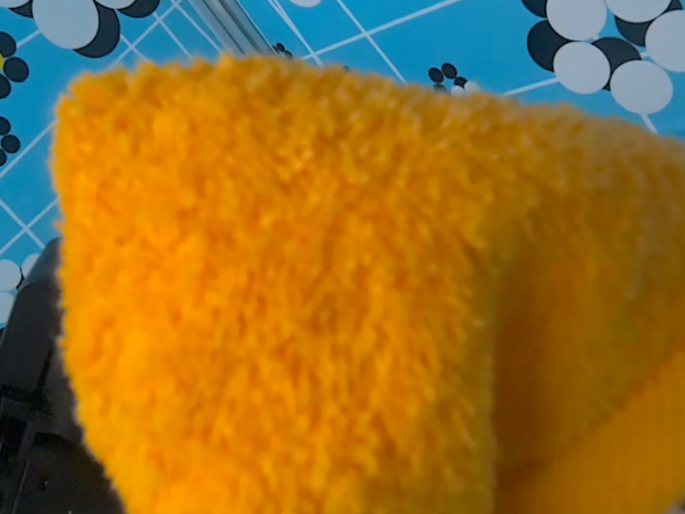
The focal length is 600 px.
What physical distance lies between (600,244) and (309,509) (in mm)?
37

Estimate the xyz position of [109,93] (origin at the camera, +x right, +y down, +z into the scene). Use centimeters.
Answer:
(-2.4, -1.5, 5.9)

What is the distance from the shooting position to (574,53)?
604 mm

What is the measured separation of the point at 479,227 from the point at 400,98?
1.6 centimetres

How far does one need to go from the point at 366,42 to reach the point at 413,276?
0.73 meters

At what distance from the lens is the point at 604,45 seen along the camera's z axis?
0.58 meters

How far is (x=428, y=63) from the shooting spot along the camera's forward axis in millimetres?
717

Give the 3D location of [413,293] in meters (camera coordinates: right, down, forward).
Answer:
(0.006, 0.003, 0.055)

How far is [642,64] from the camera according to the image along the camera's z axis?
22.62 inches

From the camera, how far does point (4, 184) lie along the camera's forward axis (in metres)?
0.70

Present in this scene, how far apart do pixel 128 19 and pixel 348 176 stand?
82.2 cm

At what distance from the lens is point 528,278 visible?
0.06 m

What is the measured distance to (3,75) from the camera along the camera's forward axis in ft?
2.29

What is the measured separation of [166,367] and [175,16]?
2.769ft

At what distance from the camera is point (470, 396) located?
0.181ft

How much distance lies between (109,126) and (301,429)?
33 mm

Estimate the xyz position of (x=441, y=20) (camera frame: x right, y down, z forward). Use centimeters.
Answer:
(10.5, -23.7, 66.4)

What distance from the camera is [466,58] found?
680 millimetres
